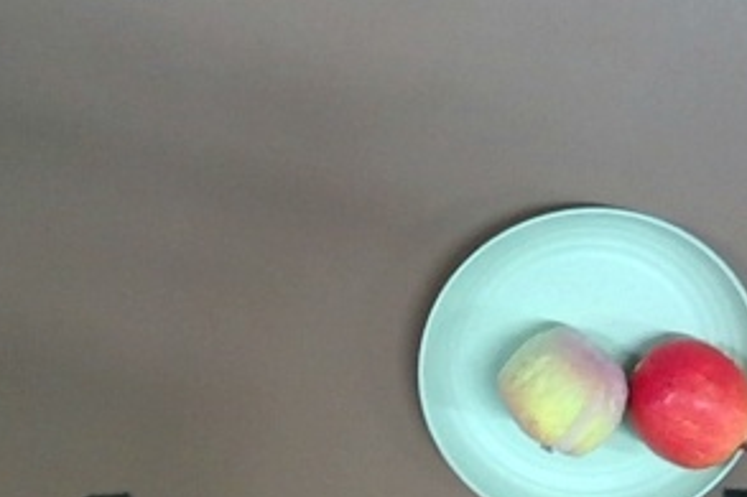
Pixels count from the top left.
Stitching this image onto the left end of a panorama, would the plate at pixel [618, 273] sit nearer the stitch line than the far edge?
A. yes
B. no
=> A
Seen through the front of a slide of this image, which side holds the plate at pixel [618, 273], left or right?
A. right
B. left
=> A
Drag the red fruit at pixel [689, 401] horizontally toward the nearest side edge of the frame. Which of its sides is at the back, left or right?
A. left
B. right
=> A
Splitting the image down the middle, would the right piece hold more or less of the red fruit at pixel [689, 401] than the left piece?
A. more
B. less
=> A
